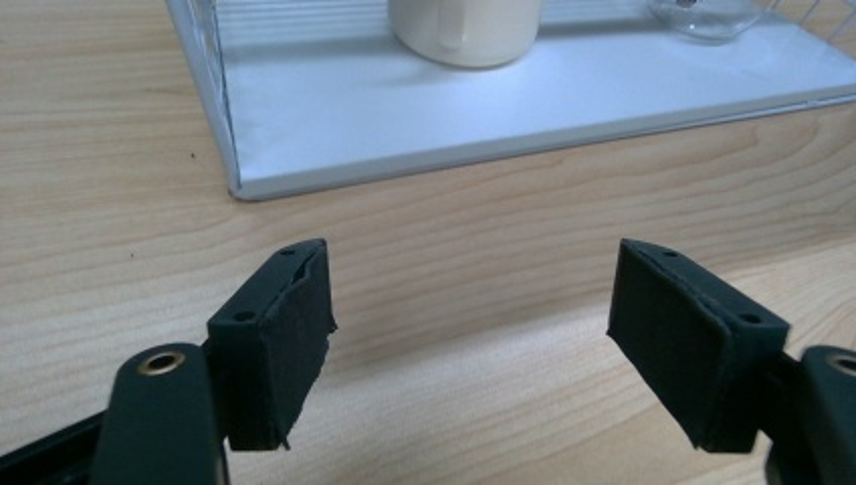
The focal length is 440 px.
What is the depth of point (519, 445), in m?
0.14
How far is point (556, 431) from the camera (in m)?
0.14
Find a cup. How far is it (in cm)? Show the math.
Position in the image: (465, 33)
Opposite edges: (394, 33), (536, 33)
Size in pixels = 536 - 394 = 142 px
Physical size ≈ 7.5 cm
Depth = focal length × physical size / size in pixels = 440 × 7.5 / 142 = 23.2 cm
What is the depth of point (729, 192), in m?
0.22
